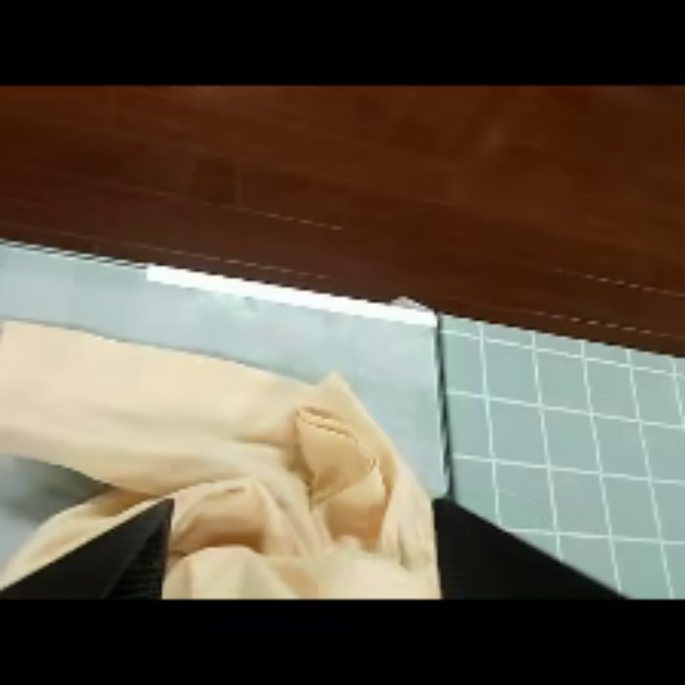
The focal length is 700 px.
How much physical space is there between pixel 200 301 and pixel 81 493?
0.154 m

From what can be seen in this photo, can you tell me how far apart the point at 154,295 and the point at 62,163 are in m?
0.116

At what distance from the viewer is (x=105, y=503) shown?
0.400 m

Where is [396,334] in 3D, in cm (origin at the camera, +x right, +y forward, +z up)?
(7.5, 53.0, 3.5)

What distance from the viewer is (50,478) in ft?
1.318

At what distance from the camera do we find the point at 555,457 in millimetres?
541

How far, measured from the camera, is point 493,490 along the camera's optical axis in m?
0.509

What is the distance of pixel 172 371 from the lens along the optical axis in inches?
17.56

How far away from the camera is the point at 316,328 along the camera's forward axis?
507mm

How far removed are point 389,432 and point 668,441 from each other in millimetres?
264

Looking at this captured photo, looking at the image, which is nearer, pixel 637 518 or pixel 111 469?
pixel 111 469

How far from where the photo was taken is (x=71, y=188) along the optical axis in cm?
48.2

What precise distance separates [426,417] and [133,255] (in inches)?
9.33

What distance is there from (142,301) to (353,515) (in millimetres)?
196

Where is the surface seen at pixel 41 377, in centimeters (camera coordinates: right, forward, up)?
(-15.1, 41.6, 0.2)

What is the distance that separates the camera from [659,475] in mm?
572

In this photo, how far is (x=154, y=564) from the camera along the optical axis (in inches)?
6.94

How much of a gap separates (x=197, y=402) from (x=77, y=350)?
7.9 cm

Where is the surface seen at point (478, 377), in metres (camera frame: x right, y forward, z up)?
(0.141, 0.543, 0.003)
